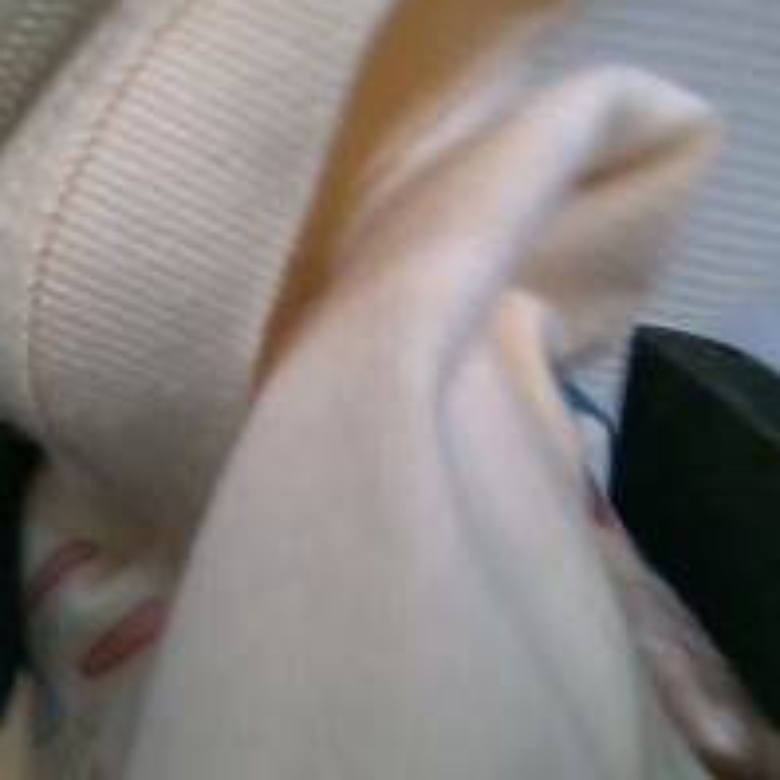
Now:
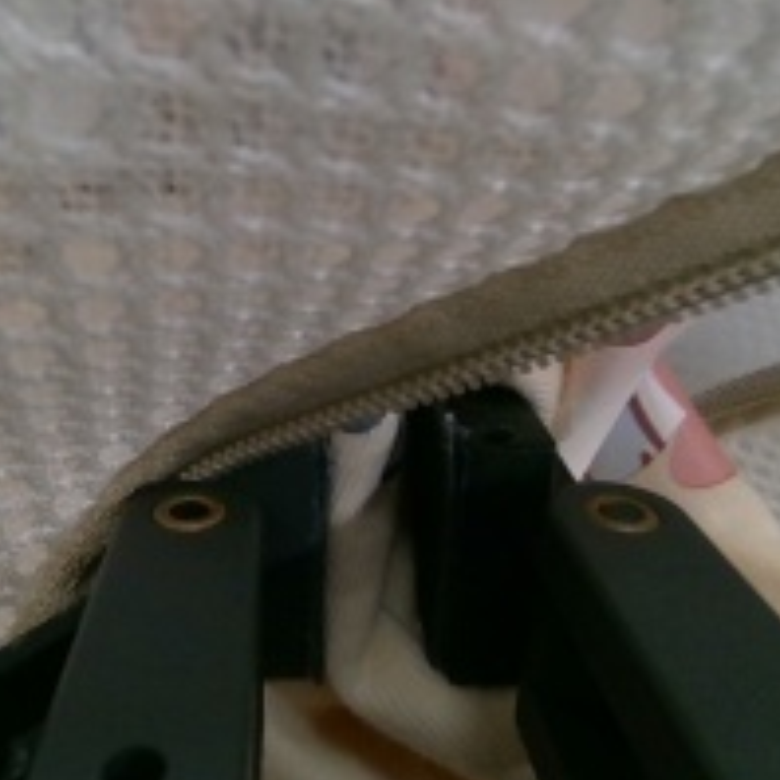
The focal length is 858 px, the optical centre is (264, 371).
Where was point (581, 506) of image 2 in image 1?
on the gripper
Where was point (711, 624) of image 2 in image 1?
on the gripper
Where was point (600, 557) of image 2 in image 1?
on the gripper
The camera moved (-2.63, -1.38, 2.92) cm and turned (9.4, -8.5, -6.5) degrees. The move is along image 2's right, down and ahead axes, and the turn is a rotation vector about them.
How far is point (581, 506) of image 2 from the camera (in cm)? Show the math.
Same point in image 1: it moves with the camera, so can't triangulate
Depth by eye ≈ 7.7 cm
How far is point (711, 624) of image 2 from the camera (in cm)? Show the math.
Same point in image 1: it moves with the camera, so can't triangulate
Depth by eye ≈ 6.0 cm
